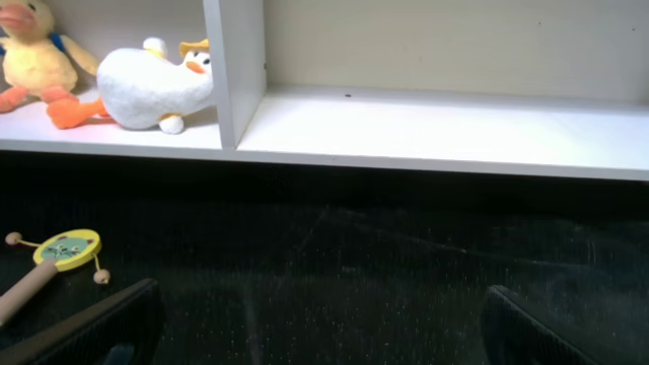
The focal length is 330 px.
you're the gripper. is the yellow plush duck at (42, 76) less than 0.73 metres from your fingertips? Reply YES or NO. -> YES.
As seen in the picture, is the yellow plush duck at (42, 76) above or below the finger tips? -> Above.
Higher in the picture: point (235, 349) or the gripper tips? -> The gripper tips.
